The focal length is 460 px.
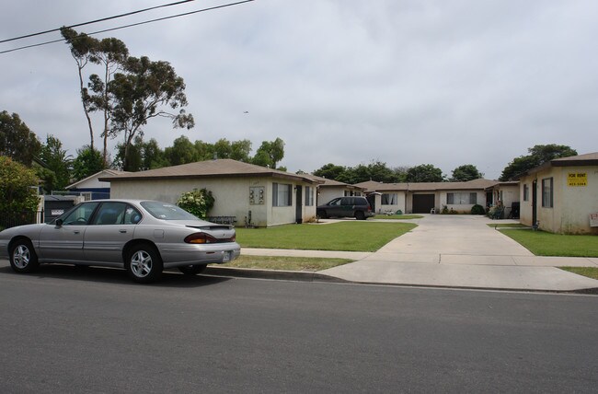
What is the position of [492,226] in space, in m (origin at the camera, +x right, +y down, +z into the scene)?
(9.84, 1.52, 23.59)

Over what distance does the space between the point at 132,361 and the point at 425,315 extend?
3.88 metres

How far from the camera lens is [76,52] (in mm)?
43250

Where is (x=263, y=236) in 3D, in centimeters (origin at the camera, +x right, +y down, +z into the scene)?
(-132, 146, 1734)

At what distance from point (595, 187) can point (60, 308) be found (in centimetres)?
1842

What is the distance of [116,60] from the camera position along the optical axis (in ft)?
147

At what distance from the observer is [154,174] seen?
26.0 meters

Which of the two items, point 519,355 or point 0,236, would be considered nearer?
point 519,355

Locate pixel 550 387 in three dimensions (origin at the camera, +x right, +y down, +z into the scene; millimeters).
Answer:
(2139, 1615, 3947)

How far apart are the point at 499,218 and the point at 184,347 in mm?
32262

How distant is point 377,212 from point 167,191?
2576 centimetres

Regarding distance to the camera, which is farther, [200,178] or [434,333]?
[200,178]

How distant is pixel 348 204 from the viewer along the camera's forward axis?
32500 mm

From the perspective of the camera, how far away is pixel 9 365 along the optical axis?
4.35m

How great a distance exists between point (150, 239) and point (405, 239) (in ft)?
33.0

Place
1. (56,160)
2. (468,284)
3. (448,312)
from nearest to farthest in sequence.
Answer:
(448,312)
(468,284)
(56,160)

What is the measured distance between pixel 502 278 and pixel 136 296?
676 centimetres

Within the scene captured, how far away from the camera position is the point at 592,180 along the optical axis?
1761 centimetres

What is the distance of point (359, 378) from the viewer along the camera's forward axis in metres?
4.09

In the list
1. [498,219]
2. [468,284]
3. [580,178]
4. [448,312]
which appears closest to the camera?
[448,312]

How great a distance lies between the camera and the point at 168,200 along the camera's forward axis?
25.7 m

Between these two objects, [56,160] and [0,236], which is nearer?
[0,236]

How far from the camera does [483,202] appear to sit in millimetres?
45031
